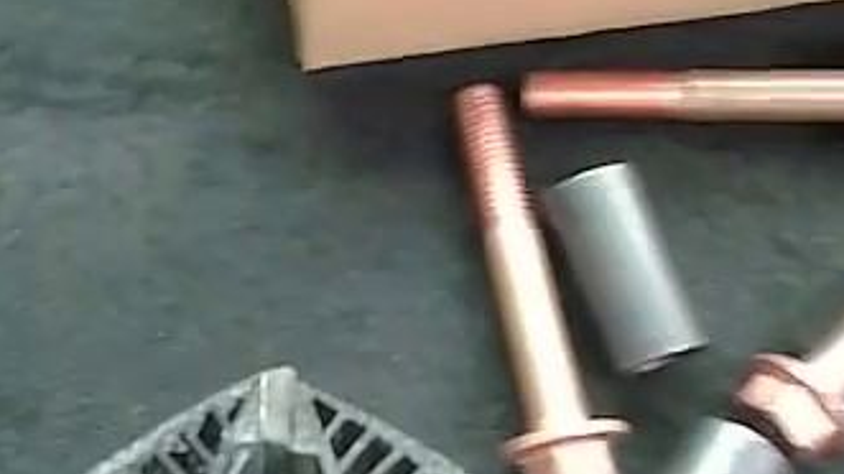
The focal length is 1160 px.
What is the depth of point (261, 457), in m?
0.115
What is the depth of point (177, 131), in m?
0.210
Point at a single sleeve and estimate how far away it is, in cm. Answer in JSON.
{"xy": [620, 268], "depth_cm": 20.2}
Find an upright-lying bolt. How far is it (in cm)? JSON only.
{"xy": [518, 291], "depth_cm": 20.0}
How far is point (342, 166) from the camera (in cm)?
21.0
